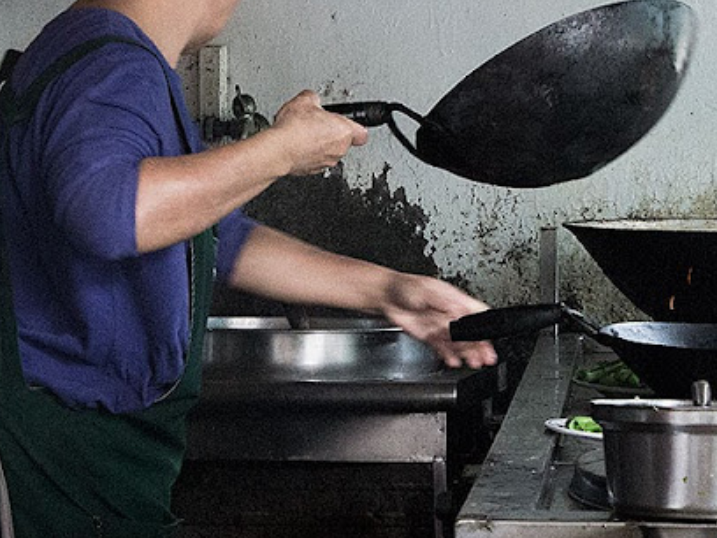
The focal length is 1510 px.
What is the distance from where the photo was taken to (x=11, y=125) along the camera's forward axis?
6.75 ft

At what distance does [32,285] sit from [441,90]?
1.70 metres

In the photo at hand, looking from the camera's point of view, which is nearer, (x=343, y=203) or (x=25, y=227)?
(x=25, y=227)

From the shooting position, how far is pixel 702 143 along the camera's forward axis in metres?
3.51

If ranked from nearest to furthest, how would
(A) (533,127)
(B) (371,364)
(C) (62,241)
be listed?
(C) (62,241), (A) (533,127), (B) (371,364)

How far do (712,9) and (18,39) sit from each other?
5.49 ft

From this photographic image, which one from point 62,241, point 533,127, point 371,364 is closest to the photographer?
point 62,241

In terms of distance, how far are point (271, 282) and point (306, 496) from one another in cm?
54

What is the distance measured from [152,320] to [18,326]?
0.59 ft

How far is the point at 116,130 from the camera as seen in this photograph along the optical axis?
6.40 feet

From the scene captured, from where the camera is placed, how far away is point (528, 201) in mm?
3594

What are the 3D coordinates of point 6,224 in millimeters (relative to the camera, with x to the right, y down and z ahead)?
(-478, -61, 2069)

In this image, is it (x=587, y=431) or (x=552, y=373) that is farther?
(x=552, y=373)

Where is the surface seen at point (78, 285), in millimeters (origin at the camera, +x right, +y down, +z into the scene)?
(-376, 22, 2043)

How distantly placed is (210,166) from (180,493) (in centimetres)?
108

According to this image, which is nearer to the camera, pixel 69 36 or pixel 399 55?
pixel 69 36

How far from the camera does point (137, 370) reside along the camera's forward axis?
210 centimetres

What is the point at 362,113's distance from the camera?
2458mm

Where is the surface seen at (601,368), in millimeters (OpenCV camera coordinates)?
(482, 196, 2983)

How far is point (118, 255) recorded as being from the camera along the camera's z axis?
1.93m

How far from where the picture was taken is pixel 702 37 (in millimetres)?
3440

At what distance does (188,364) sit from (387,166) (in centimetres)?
155

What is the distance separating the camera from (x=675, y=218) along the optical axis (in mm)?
3532
